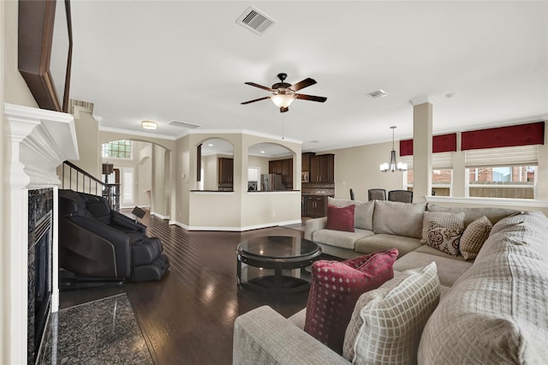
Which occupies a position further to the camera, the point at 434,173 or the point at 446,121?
the point at 434,173

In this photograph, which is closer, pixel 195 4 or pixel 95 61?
pixel 195 4

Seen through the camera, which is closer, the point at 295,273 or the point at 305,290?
the point at 305,290

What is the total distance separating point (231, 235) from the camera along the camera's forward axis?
17.7 ft

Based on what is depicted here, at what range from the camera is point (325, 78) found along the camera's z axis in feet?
10.1

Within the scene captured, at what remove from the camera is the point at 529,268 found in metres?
0.74

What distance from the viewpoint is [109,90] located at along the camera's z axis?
3502 mm

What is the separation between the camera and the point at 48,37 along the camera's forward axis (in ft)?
3.18

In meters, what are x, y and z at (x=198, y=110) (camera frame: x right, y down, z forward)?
(-1.39, -1.33, 4.41)

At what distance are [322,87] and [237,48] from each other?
1.44 metres

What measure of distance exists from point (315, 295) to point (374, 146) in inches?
287

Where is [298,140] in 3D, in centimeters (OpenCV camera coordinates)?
(74, -125, 726)

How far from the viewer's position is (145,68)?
9.23 ft

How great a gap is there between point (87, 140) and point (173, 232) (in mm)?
2515

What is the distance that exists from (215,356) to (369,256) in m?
1.26

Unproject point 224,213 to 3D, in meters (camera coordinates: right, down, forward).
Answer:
(-1.21, 0.77, 5.89)

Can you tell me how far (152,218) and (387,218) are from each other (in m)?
7.11

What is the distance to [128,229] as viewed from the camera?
364 centimetres

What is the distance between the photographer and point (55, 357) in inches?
62.7

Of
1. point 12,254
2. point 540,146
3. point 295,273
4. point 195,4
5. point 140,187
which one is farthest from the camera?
point 140,187

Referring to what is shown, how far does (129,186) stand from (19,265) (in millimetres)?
11279

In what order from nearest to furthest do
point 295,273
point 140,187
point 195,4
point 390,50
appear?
point 195,4, point 390,50, point 295,273, point 140,187

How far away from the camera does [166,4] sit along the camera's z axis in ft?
6.02
